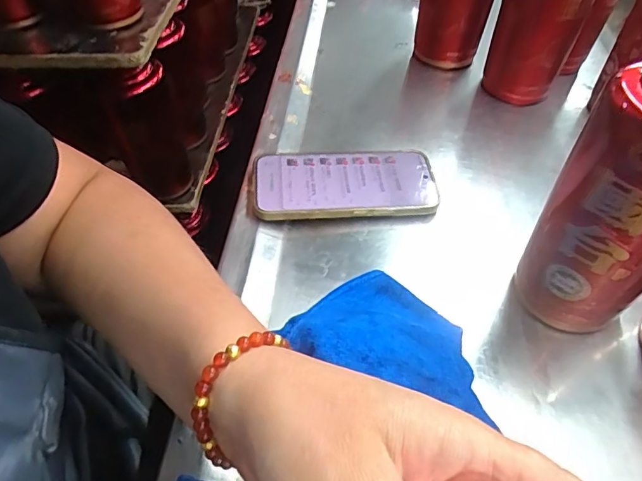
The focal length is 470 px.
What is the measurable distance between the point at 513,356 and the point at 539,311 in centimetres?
3.7

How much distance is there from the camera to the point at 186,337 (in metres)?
0.205

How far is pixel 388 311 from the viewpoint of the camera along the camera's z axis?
0.341 m

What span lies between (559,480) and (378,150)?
336 millimetres

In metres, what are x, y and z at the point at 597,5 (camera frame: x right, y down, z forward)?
(0.297, -0.253, 0.500)

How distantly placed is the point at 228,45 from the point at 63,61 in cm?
42.1

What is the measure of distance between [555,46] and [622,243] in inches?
11.90

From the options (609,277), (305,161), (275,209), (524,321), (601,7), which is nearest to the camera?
(609,277)

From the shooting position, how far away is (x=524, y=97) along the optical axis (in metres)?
0.505

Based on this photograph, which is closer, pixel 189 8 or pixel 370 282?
pixel 370 282

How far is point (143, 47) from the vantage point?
477 mm

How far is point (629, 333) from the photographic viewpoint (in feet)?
1.151

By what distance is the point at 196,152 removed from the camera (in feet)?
2.217

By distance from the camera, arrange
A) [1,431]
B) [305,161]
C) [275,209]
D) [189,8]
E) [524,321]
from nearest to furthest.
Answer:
1. [1,431]
2. [524,321]
3. [275,209]
4. [305,161]
5. [189,8]

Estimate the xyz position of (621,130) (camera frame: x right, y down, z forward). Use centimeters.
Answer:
(15.1, -5.6, 23.4)

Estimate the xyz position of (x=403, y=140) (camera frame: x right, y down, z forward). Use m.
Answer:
(0.082, -0.099, 0.467)

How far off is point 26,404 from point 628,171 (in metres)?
0.309

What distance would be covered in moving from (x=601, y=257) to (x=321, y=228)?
8.36 inches

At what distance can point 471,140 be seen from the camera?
480mm

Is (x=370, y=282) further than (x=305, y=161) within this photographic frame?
No

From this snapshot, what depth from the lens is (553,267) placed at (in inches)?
11.88

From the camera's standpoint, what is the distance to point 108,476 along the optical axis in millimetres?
325

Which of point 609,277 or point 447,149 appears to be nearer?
point 609,277
